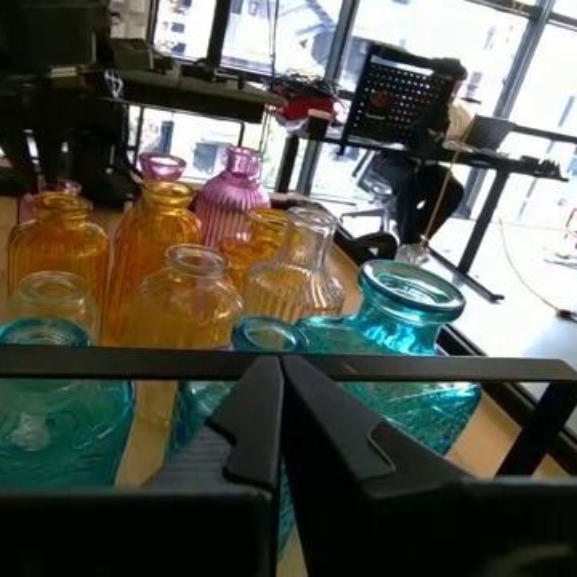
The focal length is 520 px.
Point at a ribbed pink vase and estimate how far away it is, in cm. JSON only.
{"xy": [229, 194], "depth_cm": 41.6}
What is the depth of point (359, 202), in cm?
386.3
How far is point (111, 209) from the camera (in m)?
0.736
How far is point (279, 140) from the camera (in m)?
3.287
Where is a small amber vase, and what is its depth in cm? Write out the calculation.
Pixel: (55, 242)
Endpoints: (8, 243), (107, 252)
Span in pixels = sqrt((107 - 8)^2 + (252 - 243)^2) = 99 px
Real span ≈ 5.9 cm
Distance = focal length * real span / span in pixels = 520 * 5.9 / 99 = 31.0 cm
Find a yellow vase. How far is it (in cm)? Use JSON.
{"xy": [247, 249], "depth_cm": 36.1}
